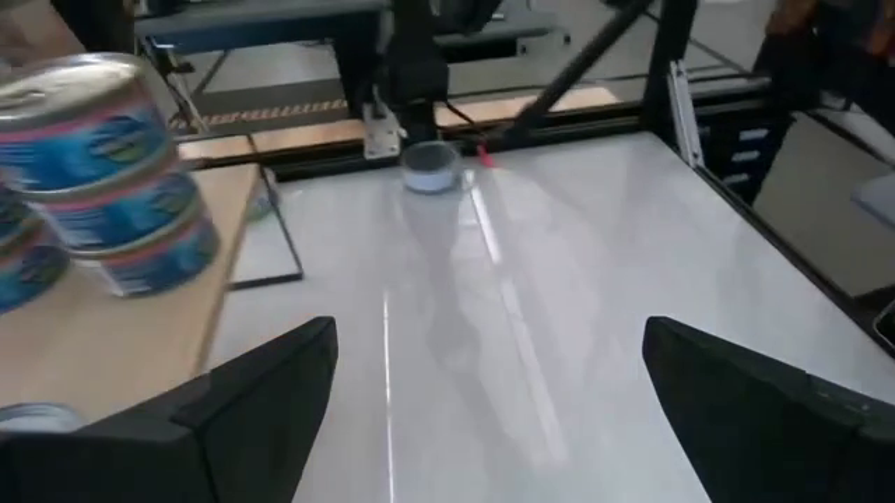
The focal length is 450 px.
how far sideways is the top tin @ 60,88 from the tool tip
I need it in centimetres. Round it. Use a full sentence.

The horizontal offset in the image from the tool tip to the top tin @ 60,88 is 21 centimetres left.

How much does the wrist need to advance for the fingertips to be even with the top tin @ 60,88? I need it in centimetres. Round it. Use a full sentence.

Depth-wise, along the approach, the top tin @ 60,88 lies in front of the fingers by 14 centimetres.

